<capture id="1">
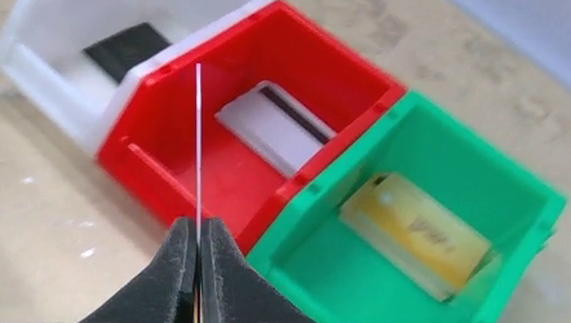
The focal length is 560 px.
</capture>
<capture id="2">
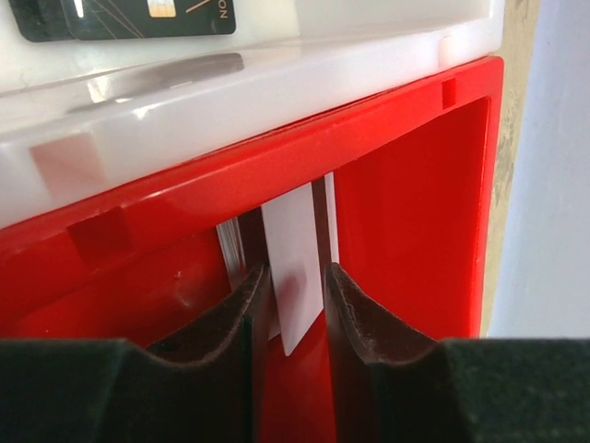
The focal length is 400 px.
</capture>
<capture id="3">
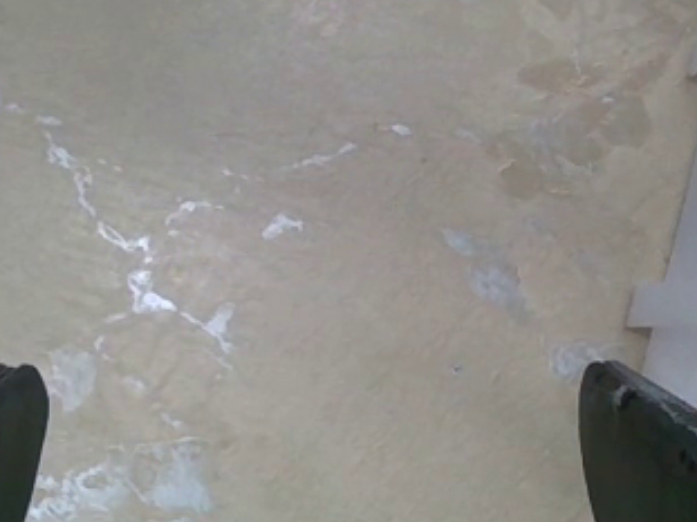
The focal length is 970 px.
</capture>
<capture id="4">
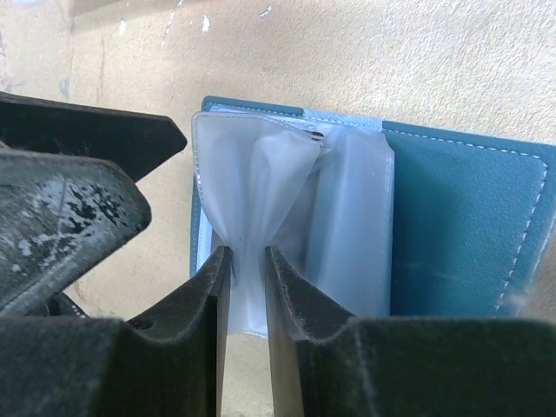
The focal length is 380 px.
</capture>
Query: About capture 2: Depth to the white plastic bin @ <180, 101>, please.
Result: Roughly 6cm.
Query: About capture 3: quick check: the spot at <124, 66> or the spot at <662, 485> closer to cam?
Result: the spot at <662, 485>
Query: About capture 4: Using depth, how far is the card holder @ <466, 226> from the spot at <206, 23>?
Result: My estimate is 15cm.
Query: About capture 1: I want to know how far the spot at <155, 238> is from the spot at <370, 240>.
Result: About 15cm.
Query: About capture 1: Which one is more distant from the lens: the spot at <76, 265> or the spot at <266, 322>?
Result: The spot at <76, 265> sits farther back.
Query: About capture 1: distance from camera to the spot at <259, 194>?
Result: Depth: 41cm.
